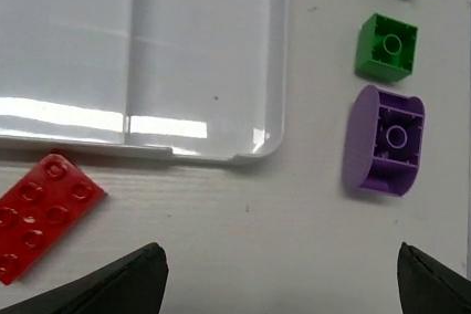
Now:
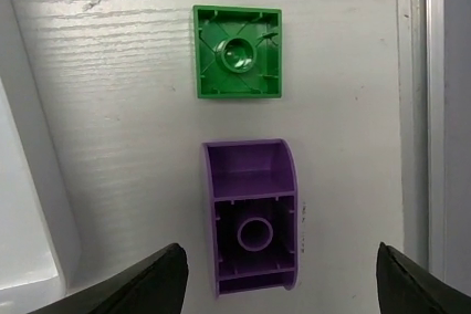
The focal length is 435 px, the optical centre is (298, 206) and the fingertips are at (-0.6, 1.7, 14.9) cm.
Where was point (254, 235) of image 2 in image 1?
[395, 139]
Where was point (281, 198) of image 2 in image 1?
[415, 117]
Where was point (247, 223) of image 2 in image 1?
[392, 128]
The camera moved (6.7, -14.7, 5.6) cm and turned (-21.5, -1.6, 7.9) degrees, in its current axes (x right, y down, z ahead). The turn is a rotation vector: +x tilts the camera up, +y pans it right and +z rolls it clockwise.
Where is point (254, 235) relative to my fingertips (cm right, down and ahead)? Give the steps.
Same point in image 1: (395, 139)
Lens distortion: small
Corrected for the turn = (395, 139) rotated by (21.5, 1.6, -7.9) degrees = (399, -65)
Shift in y = -65 - 235 = -300 px
Pixels from centre = -65 - 206 = -271 px
Depth = (focal length × move down - pixels from centre × move ahead) / shift = (435 × (-14.7) - (-271) × 5.6) / (-300) = (-6394.5 - (-1517.6)) / (-300) = -4876.9 / (-300) = 16.3 cm
Right of the camera = (x - centre x) × depth / focal length = (254 - 298) × 16.3 / 435 = -1.6 cm
Down from the camera = (y - centre y) × depth / focal length = (235 - 206) × 16.3 / 435 = 1.1 cm
From the fingertips = (right, down, depth) - fingertips = (-1.6, 1.1, 16.3) - (-0.6, 1.7, 14.9) = (-1.0, -0.6, 1.4) cm
Between the fingers? maybe
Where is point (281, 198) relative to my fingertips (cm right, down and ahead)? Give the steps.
Same point in image 1: (415, 117)
Lens distortion: small
Corrected for the turn = (415, 117) rotated by (21.5, 1.6, -7.9) degrees = (422, -99)
Shift in y = -99 - 198 = -297 px
Pixels from centre = -99 - 206 = -305 px
Depth = (focal length × move down - pixels from centre × move ahead) / shift = (435 × (-14.7) - (-305) × 5.6) / (-297) = (-6394.5 - (-1708)) / (-297) = -4686.5 / (-297) = 15.8 cm
Right of the camera = (x - centre x) × depth / focal length = (281 - 298) × 15.8 / 435 = -0.6 cm
Down from the camera = (y - centre y) × depth / focal length = (198 - 206) × 15.8 / 435 = -0.3 cm
From the fingertips = (right, down, depth) - fingertips = (-0.6, -0.3, 15.8) - (-0.6, 1.7, 14.9) = (0.0, -2.0, 0.9) cm
Between the fingers? no
